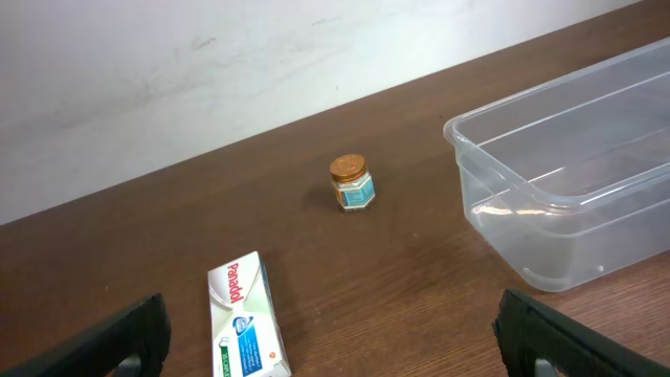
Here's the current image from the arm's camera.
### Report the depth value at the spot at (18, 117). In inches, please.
About 20.4 in.

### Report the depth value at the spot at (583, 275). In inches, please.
About 9.6 in.

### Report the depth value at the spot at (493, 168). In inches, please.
About 9.6 in.

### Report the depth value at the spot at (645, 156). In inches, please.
About 13.1 in.

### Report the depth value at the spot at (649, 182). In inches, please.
About 7.8 in.

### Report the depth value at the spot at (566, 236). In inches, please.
About 8.5 in.

